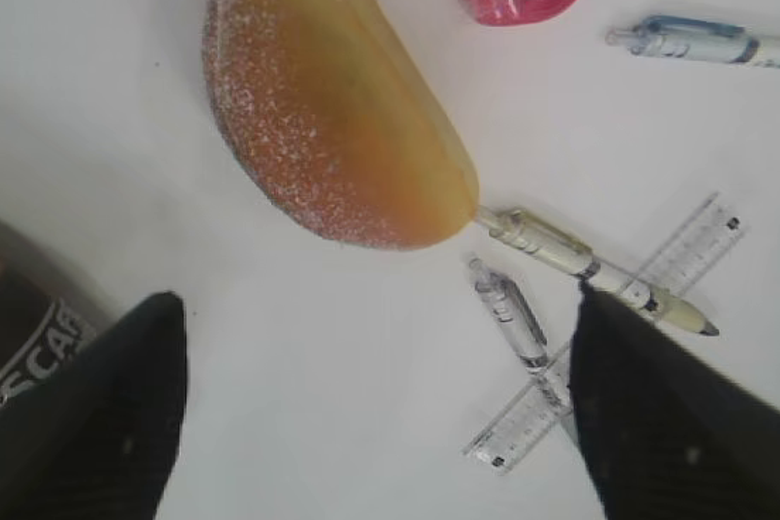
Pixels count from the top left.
[request] Lining up with the sugar-dusted golden-brown bun near (331, 119) — what's the left/right and up/down move for the gripper?
[reply] Getting the TCP in line with the sugar-dusted golden-brown bun near (331, 119) takes 13 mm left and 17 mm up.
[request] Do you know how far the fingertips are from the pen near (664, 34)?
[reply] The pen near (664, 34) lies roughly 193 mm from the fingertips.
[request] distance camera the sugar-dusted golden-brown bun near (331, 119)
[reply] The sugar-dusted golden-brown bun near (331, 119) sits 183 mm from the camera.
